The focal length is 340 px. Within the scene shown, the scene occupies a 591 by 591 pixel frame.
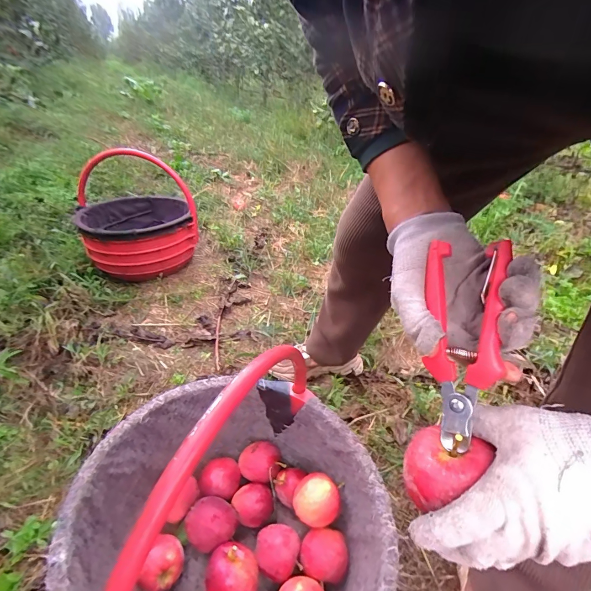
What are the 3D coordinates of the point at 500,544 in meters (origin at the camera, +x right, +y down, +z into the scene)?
(0.122, 0.147, 0.200)

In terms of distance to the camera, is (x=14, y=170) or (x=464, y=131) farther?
(x=14, y=170)

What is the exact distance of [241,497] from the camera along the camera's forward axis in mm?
539

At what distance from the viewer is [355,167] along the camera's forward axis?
1.989m

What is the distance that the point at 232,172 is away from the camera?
92.73 inches

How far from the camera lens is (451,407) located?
0.245 meters

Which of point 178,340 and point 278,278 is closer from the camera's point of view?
point 178,340

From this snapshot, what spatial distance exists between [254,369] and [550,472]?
0.785ft

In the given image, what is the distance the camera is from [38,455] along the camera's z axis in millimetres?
657

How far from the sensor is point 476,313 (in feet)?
0.849

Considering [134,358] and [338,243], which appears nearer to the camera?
[338,243]

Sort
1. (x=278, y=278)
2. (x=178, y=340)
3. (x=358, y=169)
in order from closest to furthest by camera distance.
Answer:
(x=178, y=340), (x=278, y=278), (x=358, y=169)

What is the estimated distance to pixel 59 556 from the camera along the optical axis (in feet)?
1.169

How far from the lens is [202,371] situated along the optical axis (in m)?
0.818

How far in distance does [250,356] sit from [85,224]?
2.297 feet

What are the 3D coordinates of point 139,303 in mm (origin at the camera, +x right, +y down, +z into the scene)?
(-478, 23, 1033)

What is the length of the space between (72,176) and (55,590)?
181.0cm

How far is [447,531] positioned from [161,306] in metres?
0.975

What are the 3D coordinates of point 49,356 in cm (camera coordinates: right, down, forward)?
(-61.8, 15.3, 84.8)

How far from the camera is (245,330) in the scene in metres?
0.976

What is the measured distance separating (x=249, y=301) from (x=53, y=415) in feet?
1.882

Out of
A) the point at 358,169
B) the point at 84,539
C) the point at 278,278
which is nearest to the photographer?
the point at 84,539

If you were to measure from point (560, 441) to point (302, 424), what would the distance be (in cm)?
41.3
